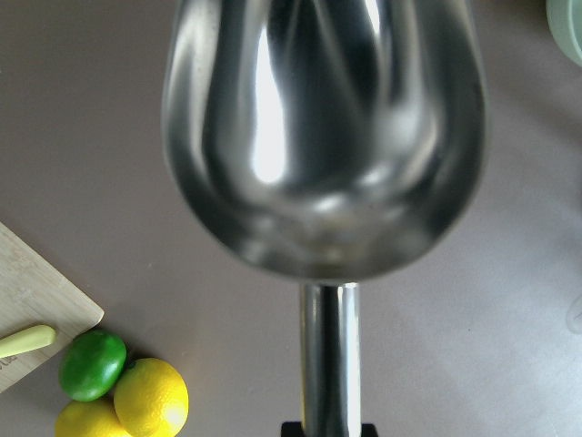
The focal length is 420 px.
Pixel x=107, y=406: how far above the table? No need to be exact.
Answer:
4 cm
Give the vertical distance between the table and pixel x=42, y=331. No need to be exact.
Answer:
2 cm
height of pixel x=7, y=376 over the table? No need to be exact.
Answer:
2 cm
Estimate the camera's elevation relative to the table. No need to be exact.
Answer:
35 cm
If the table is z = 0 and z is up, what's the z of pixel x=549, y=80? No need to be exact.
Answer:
0 cm
